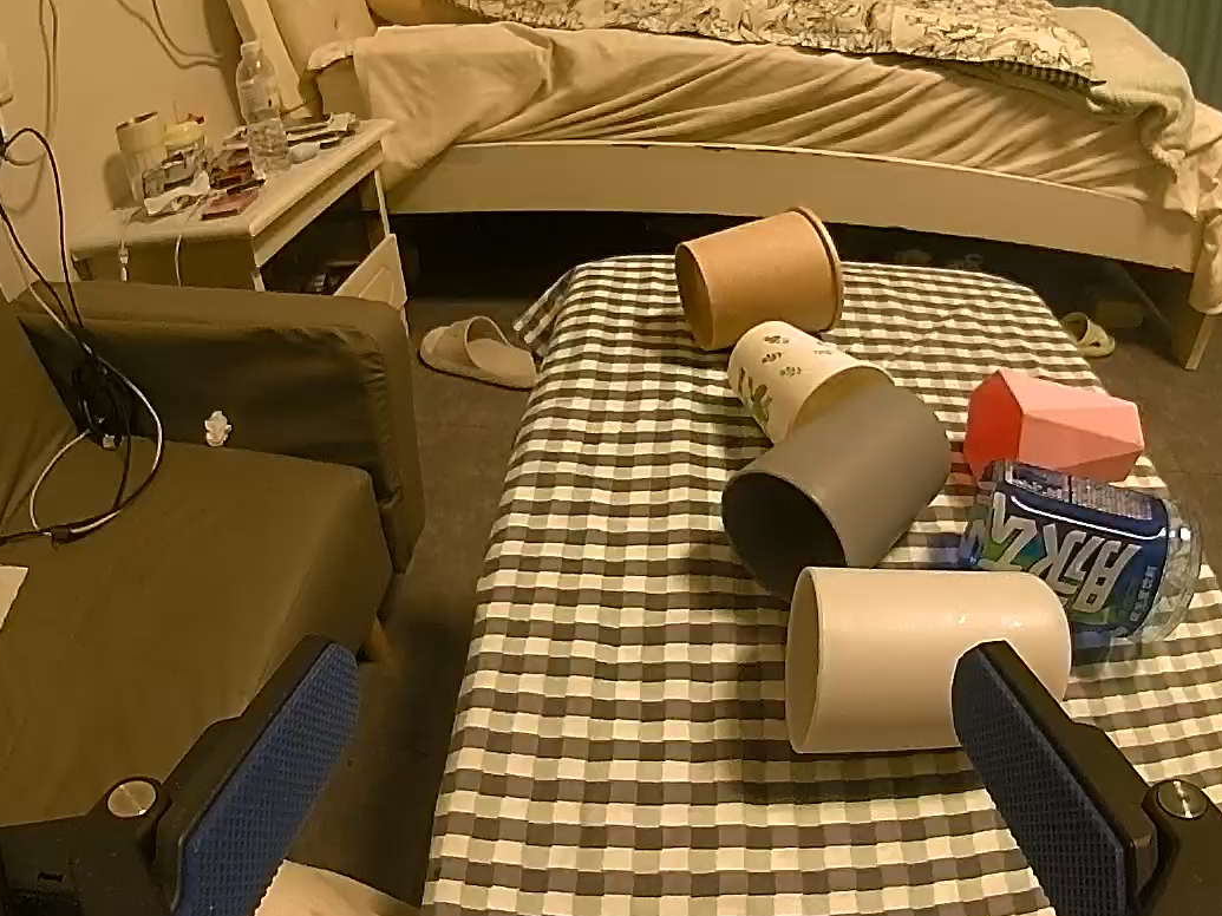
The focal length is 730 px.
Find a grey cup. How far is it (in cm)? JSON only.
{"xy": [831, 491], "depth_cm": 28.9}
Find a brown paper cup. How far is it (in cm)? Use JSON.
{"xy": [758, 280], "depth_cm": 43.9}
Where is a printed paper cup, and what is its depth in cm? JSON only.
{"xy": [785, 367], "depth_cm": 37.1}
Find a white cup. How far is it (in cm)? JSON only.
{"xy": [914, 671], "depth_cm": 22.8}
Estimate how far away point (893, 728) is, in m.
0.232
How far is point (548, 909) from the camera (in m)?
0.216
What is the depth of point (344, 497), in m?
0.682
